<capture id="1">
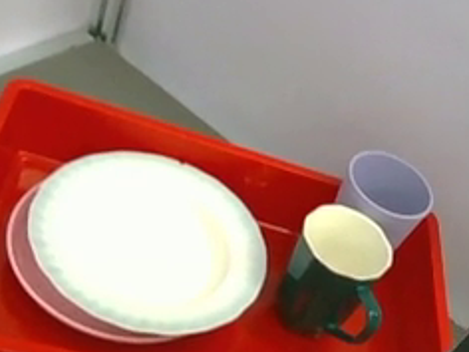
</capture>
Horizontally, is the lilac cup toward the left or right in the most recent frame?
Right
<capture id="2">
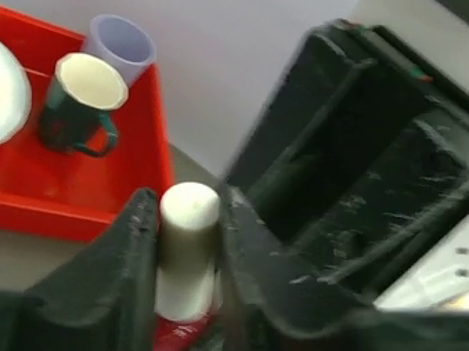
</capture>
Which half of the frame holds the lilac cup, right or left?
Left
